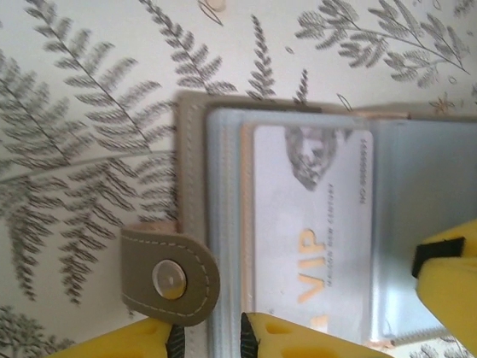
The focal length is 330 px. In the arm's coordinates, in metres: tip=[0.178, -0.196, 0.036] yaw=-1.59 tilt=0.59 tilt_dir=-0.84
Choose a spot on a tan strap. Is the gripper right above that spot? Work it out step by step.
Tan strap: pixel (168, 269)
Where the gripper would land: (182, 301)
Offset right in the picture ≈ -0.015 m
Offset up in the picture ≈ 0.021 m
Picture right, in the arm's axes = (cos(yaw), sin(yaw)) = (cos(-1.59), sin(-1.59)) = (-0.019, -1.000)
Picture up, in the arm's axes = (-sin(yaw), cos(yaw)) = (1.000, -0.019)
Move = offset right × picture right + offset up × picture up = -0.015 × (-0.019, -1.000) + 0.021 × (1.000, -0.019) = (0.021, 0.015) m
Target = tip + move = (0.178, -0.196) + (0.021, 0.015) = (0.199, -0.181) m
Length of the move = √(0.021² + 0.015²) = 0.026 m
Lined up (within 0.02 m)? 0.026 ≥ 0.02, so no
